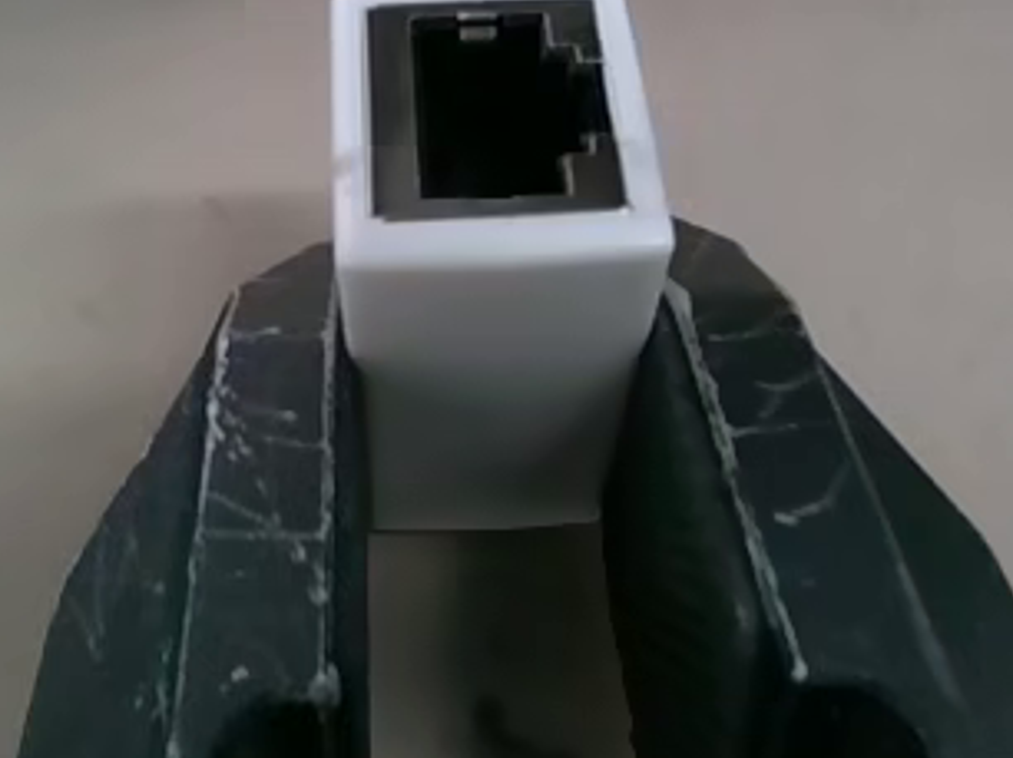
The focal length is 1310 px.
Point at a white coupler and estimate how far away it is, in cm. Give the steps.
Location: (491, 203)
Edge pixels: (339, 262), (669, 240)
Size in pixels = √((669 − 339)² + (262 − 240)²) = 331 px
True size ≈ 1.8 cm
Distance = focal length × true size / size in pixels = 1310 × 1.8 / 331 = 7.1 cm
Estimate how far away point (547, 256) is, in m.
0.072
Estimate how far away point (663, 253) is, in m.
0.072
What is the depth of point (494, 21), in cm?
8.6
